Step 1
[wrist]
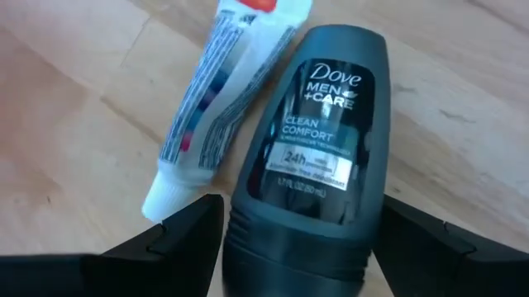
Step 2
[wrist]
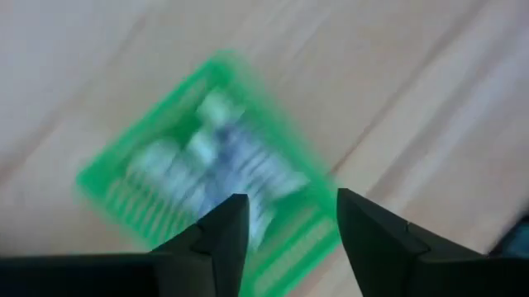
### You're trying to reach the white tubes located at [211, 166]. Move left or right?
Left

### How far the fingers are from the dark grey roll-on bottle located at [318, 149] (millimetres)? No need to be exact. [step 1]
Around 40 mm

